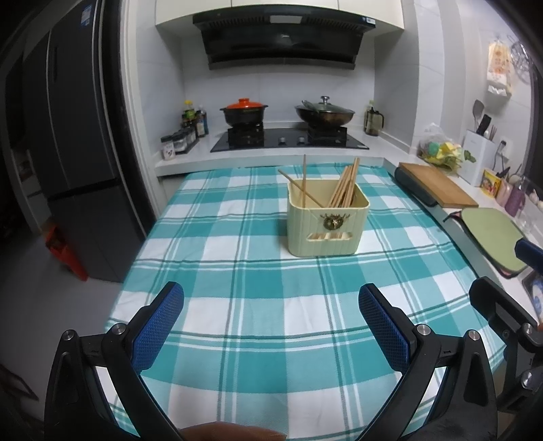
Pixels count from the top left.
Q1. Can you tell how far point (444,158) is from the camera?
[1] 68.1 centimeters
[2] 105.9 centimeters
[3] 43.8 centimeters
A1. 1

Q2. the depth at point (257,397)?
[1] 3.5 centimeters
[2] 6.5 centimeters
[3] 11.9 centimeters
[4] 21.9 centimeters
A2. 4

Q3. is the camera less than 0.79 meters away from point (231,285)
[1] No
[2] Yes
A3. 2

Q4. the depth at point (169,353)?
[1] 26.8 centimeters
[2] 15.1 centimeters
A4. 1

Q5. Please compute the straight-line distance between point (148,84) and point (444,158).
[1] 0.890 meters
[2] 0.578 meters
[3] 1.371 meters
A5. 3

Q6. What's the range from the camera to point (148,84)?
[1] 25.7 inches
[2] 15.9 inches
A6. 1

